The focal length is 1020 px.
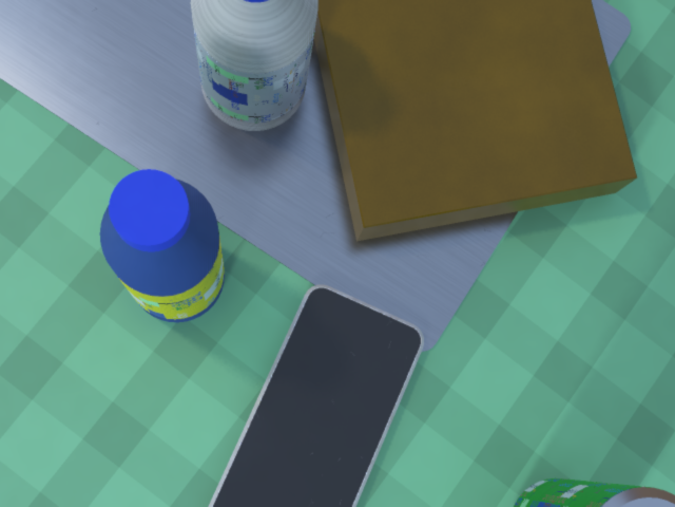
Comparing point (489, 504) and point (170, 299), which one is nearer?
point (170, 299)

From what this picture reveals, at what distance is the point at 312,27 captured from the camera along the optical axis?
0.471 m

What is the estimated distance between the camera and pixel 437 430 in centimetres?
54.7

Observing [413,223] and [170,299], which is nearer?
[170,299]

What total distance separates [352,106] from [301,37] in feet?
0.254

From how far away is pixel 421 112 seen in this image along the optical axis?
540 millimetres

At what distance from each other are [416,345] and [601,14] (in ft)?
0.748

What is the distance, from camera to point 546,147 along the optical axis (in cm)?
54.2

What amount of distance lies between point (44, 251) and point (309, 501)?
0.192 m

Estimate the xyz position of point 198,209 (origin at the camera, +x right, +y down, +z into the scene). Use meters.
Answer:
(-0.058, -0.018, 0.427)

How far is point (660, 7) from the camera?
60.4 cm

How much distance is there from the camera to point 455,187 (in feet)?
1.751

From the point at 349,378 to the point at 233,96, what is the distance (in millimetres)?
158

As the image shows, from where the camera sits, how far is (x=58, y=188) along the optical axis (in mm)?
554

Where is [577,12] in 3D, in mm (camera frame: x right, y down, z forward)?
(132, -132, 558)

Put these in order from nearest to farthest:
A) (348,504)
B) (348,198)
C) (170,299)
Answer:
(170,299), (348,504), (348,198)

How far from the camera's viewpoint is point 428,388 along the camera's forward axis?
0.550 meters
